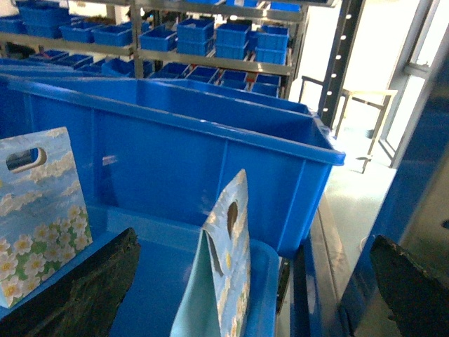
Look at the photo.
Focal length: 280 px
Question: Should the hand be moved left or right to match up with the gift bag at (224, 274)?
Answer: Left for the gift bag at (224, 274).

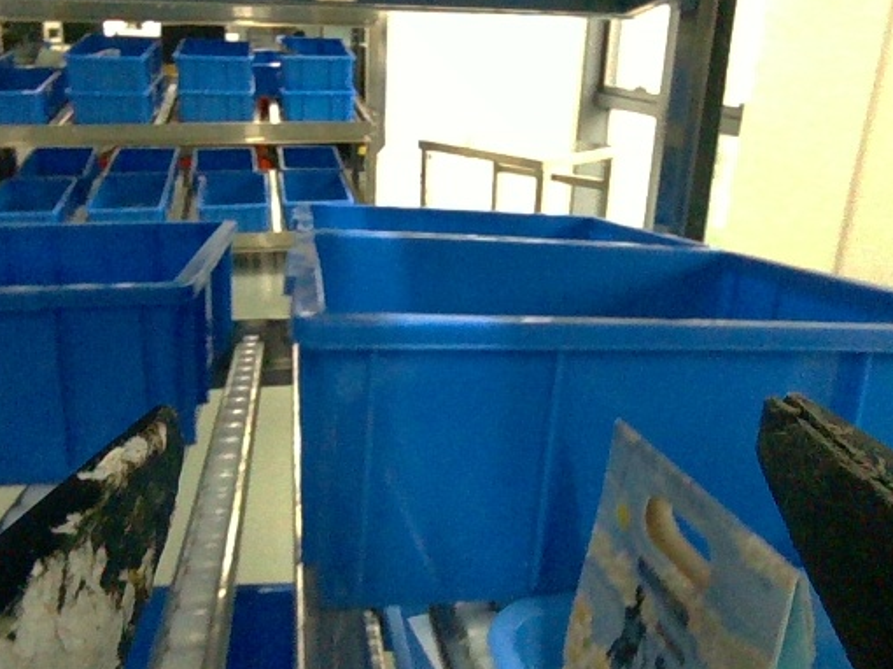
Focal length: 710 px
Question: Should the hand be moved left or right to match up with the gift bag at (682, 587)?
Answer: Right for the gift bag at (682, 587).

